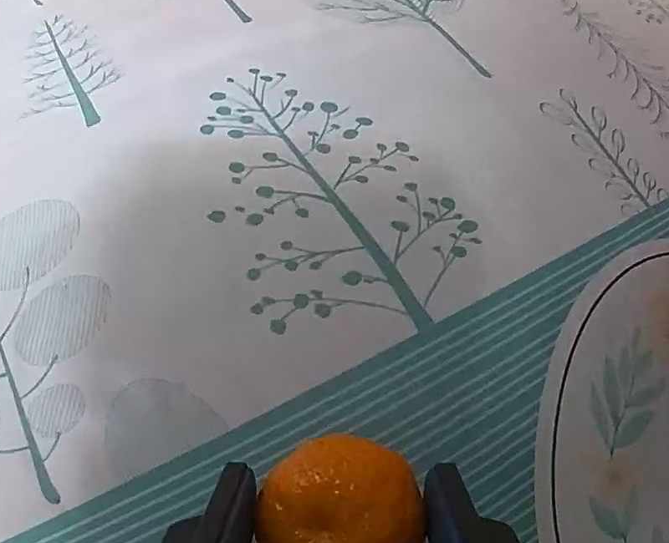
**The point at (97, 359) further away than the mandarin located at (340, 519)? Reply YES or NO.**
YES

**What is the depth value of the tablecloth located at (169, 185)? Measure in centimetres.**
17.4cm

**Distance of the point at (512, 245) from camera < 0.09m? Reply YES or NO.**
NO

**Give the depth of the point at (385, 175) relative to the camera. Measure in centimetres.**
18.5cm

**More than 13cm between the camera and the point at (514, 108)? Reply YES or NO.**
YES

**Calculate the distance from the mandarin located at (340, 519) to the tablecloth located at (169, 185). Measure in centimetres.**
12.7cm

